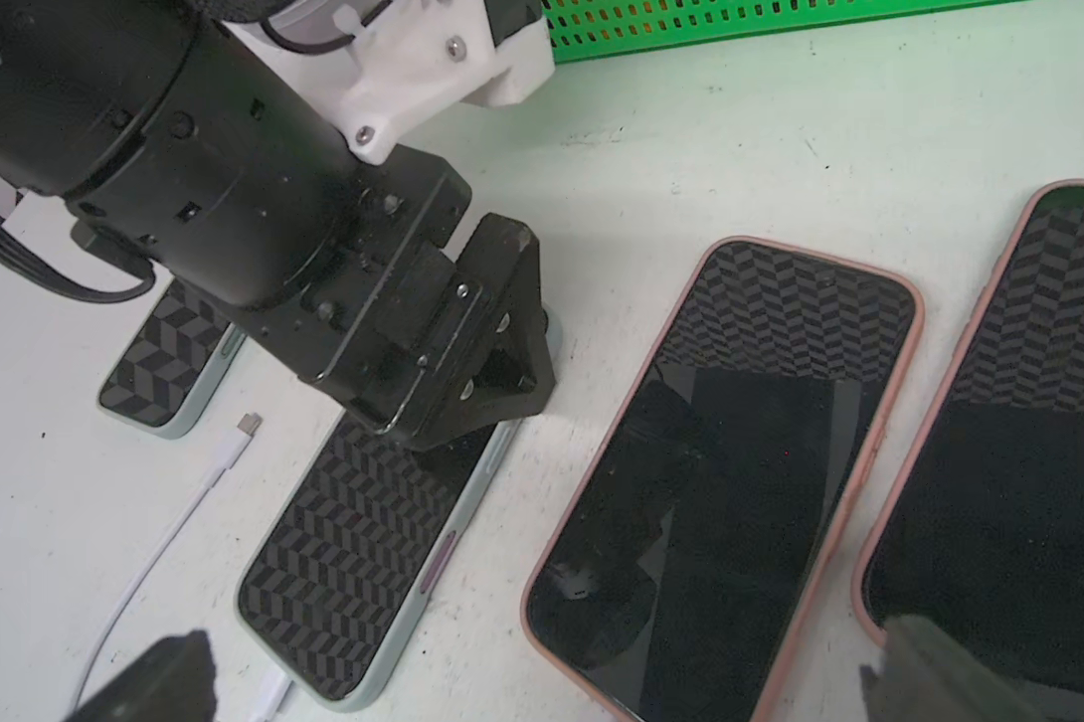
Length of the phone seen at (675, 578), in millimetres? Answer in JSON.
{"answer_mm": 144}

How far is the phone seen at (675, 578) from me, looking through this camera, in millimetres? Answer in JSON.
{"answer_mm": 183}

